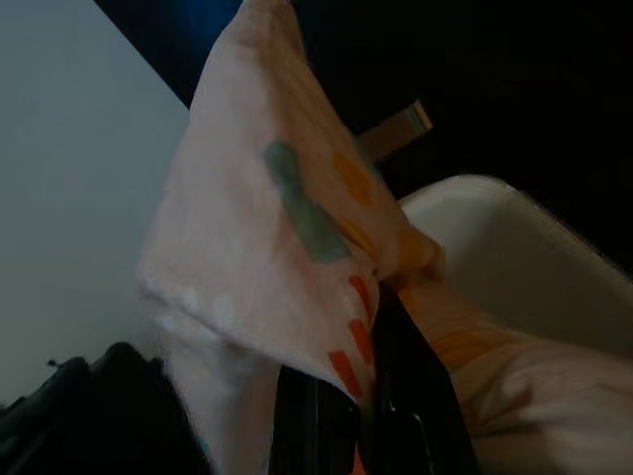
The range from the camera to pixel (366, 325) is seven centimetres.
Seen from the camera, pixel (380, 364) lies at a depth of seven centimetres.
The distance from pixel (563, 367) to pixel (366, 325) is five centimetres.
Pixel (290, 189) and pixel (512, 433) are seven centimetres apart.
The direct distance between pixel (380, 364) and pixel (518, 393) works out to four centimetres.
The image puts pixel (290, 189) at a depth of seven centimetres.
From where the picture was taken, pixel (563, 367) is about eight centimetres away.
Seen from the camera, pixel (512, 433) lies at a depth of eight centimetres.
